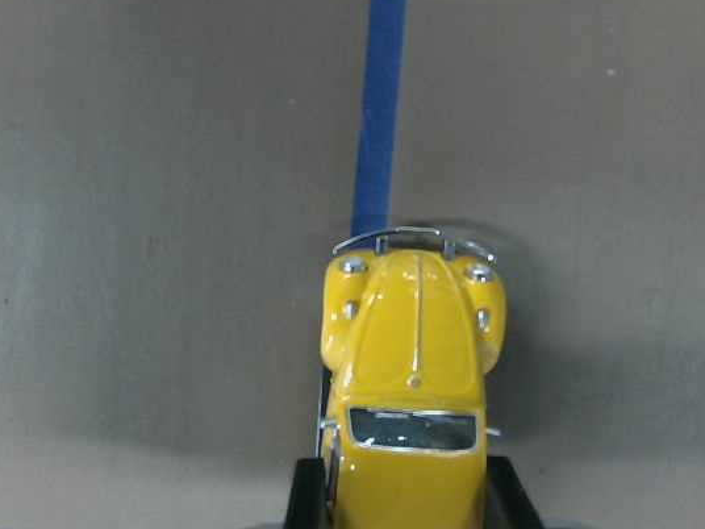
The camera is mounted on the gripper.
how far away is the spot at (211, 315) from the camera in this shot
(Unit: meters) Approx. 0.177 meters.
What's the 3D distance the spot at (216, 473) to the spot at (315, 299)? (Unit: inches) Approx. 2.4 inches.
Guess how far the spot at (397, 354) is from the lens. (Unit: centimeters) Approx. 14.7 centimeters.
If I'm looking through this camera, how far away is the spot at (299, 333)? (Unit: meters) Approx. 0.179 meters.
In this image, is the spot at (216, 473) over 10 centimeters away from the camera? Yes.
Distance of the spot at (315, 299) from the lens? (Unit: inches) Approx. 7.0 inches.
